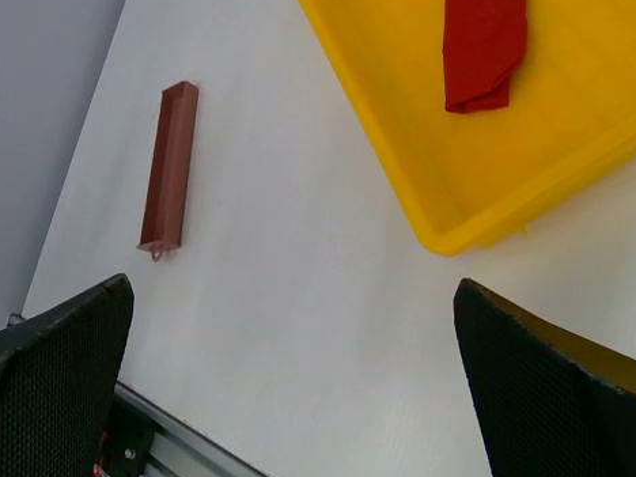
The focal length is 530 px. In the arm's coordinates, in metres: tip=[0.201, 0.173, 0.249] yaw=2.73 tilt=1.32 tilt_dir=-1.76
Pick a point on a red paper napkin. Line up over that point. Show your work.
Red paper napkin: at (484, 2)
Spot straight below the gripper: (550, 359)
Offset right in the picture ≈ 0.003 m
Offset up in the picture ≈ 0.247 m
Picture right, in the arm's axes = (cos(yaw), sin(yaw)) = (cos(2.73), sin(2.73)) = (-0.916, 0.400)
Picture up, in the arm's axes = (-sin(yaw), cos(yaw)) = (-0.400, -0.916)
Move = offset right × picture right + offset up × picture up = 0.003 × (-0.916, 0.400) + 0.247 × (-0.400, -0.916) = (-0.102, -0.225) m
Target = tip + move = (0.201, 0.173) + (-0.102, -0.225) = (0.099, -0.052) m
Distance to move = √((-0.102)² + (-0.225)²) = 0.247 m
Lined up before moving (within 0.02 m)? 0.247 ≥ 0.02, so no
